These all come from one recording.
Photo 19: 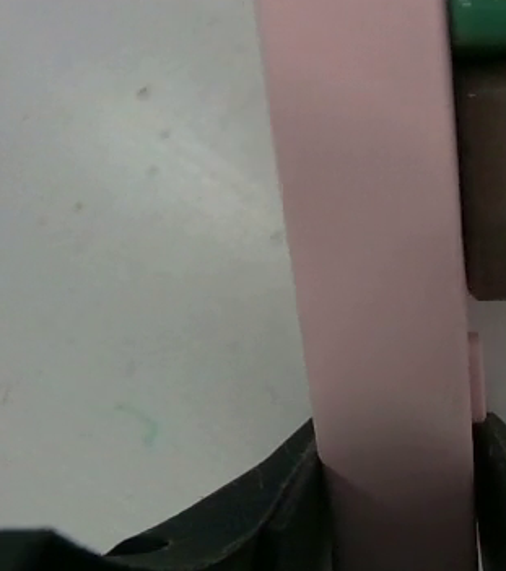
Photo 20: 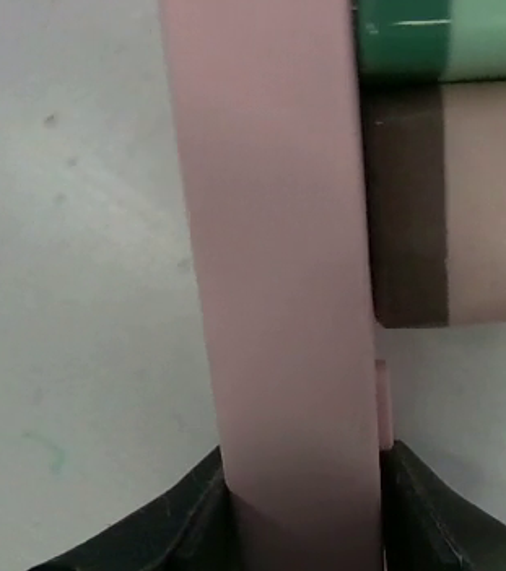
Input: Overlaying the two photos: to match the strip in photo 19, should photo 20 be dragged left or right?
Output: right
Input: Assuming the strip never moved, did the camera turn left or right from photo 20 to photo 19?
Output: left
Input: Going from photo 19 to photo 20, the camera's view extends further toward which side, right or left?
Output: right
